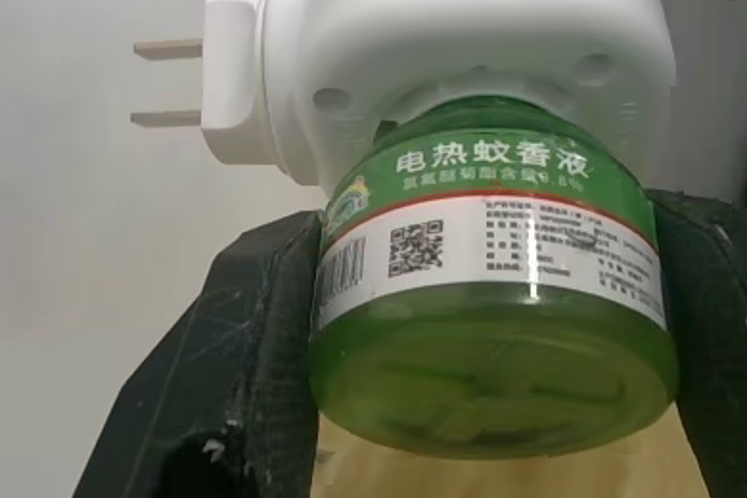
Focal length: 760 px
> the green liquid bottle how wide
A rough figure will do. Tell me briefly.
It measures about 36 mm.
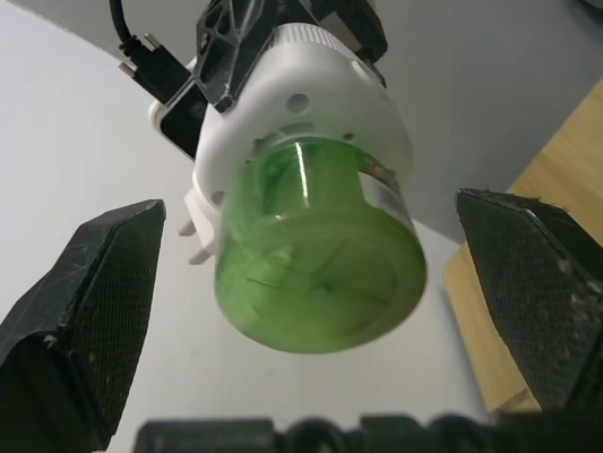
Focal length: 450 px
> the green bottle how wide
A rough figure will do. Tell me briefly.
It measures about 45 mm.
